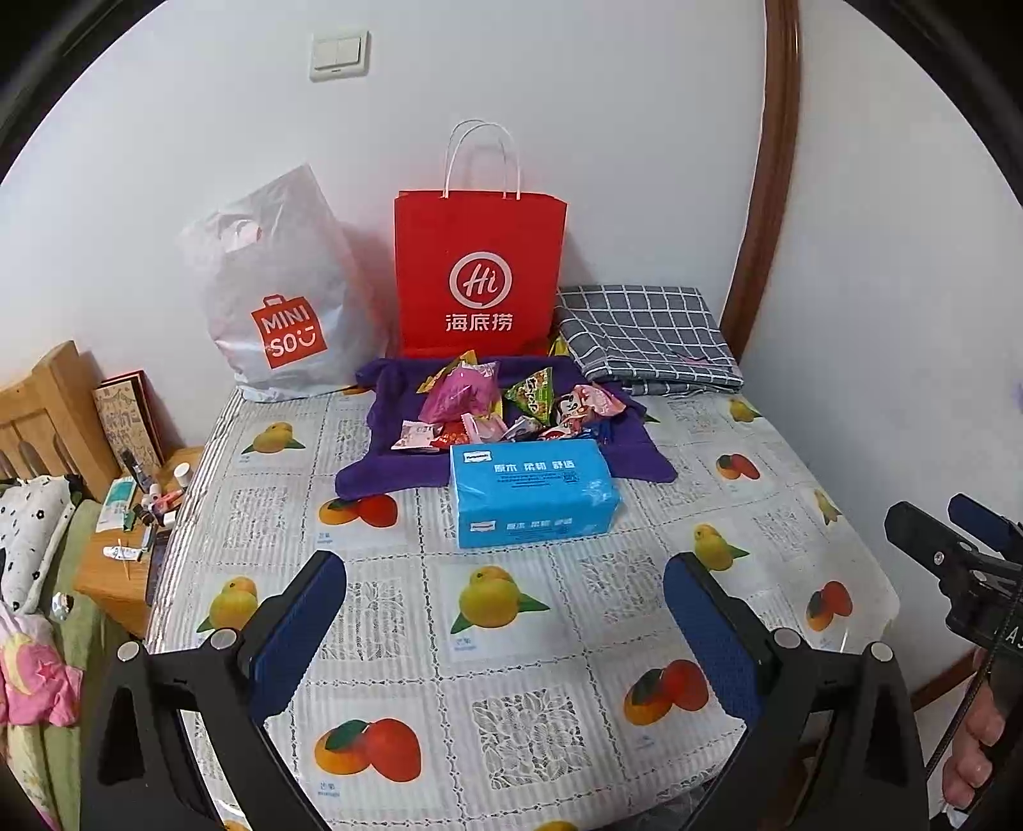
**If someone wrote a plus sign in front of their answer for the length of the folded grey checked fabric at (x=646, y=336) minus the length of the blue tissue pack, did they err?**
No

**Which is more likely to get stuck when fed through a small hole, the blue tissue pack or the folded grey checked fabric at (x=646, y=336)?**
The folded grey checked fabric

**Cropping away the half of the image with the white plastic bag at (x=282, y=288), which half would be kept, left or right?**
Right

